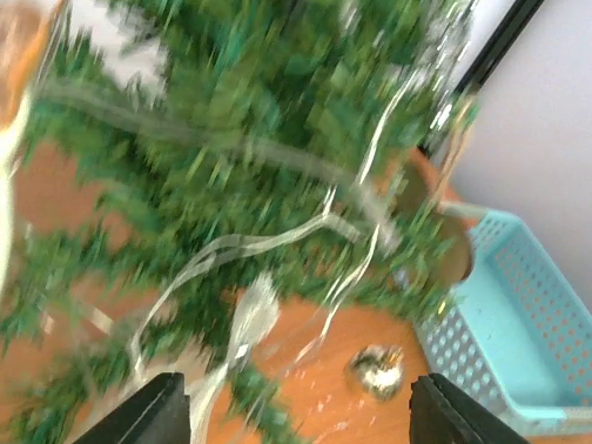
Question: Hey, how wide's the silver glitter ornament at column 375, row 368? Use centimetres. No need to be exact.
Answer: 4

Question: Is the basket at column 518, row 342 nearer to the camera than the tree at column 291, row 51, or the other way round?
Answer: tree

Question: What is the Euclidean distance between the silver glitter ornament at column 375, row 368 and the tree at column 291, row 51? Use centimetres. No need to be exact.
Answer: 20

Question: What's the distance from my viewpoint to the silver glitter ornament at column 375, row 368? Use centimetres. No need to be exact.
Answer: 29

